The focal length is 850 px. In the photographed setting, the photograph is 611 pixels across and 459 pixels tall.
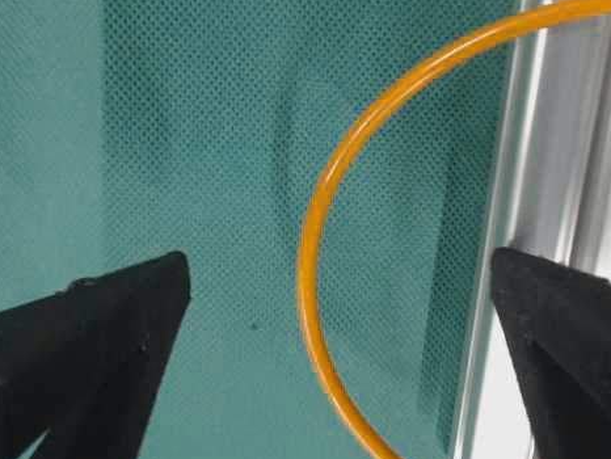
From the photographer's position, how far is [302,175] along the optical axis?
20.1 cm

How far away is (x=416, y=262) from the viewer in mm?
208

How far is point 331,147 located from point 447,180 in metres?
0.029

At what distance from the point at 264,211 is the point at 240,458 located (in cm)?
8.2

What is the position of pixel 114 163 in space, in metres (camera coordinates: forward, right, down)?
(0.203, -0.045, -0.016)

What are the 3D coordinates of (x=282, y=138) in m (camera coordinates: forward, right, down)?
(0.199, -0.005, -0.021)

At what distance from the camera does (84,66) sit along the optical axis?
0.643 ft

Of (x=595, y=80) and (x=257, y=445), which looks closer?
(x=595, y=80)

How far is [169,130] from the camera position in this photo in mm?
200

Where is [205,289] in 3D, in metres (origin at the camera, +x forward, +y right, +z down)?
(0.216, -0.025, 0.015)

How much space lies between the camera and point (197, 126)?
0.199 metres

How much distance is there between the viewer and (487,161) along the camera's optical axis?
0.652 ft

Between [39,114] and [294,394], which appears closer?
[39,114]

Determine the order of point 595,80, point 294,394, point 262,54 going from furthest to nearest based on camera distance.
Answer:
point 294,394 > point 262,54 > point 595,80

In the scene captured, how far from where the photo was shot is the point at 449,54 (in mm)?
172

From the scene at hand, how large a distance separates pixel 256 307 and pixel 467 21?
0.087 meters

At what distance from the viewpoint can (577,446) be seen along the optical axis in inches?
4.92

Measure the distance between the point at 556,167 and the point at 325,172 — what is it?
0.161 feet

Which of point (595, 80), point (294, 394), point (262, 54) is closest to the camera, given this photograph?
point (595, 80)

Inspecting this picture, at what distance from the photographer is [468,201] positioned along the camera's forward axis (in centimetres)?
20.2

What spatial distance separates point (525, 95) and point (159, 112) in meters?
0.083

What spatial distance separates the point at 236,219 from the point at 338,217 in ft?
0.081

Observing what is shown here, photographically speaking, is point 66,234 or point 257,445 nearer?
point 66,234
